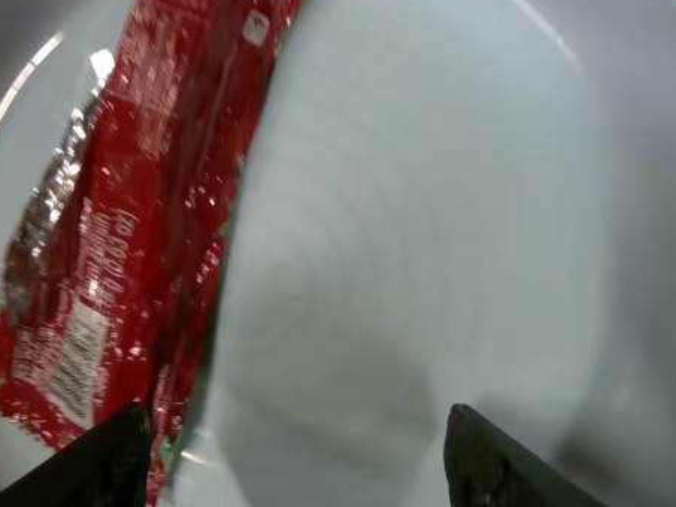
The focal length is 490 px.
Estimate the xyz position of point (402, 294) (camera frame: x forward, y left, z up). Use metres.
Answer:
(0.104, -0.013, -0.009)

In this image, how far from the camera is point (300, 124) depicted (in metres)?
0.105

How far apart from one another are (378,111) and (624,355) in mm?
67

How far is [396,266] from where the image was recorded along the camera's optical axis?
104 mm

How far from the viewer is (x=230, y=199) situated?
4.19 inches

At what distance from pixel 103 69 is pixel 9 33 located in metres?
0.022

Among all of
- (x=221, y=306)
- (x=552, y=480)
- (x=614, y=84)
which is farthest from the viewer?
(x=221, y=306)

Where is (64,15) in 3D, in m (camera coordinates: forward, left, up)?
(0.102, 0.061, 0.053)

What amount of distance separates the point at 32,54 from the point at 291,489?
0.383ft

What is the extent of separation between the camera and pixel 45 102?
0.108m

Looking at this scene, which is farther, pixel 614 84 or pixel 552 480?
pixel 614 84

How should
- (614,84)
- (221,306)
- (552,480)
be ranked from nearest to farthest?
(552,480) → (614,84) → (221,306)

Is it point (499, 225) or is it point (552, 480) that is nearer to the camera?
point (552, 480)

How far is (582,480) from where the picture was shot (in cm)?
9.8

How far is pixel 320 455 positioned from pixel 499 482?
0.157 ft

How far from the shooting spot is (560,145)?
9.4cm

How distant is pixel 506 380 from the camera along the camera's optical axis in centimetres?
10.1

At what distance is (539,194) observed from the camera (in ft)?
0.316

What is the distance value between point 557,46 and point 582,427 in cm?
7.2

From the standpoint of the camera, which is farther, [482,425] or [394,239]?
[394,239]

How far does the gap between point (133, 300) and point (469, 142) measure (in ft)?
0.248

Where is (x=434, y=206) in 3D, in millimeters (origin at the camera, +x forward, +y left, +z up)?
(102, -20, 10)

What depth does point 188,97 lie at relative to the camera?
9.3cm
